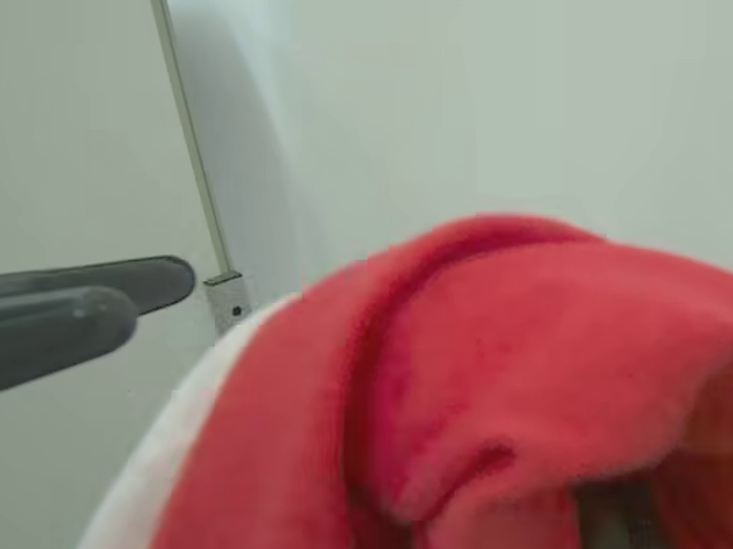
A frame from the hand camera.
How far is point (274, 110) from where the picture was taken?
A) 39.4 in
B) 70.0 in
A) 39.4 in
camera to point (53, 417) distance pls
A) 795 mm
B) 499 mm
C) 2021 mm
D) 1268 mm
A) 795 mm
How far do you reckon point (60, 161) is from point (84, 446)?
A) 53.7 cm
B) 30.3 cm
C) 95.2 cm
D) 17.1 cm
B) 30.3 cm
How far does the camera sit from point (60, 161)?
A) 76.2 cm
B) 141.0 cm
A) 76.2 cm
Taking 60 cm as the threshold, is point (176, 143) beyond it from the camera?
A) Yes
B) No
A) Yes
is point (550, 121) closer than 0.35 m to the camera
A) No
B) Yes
A) No
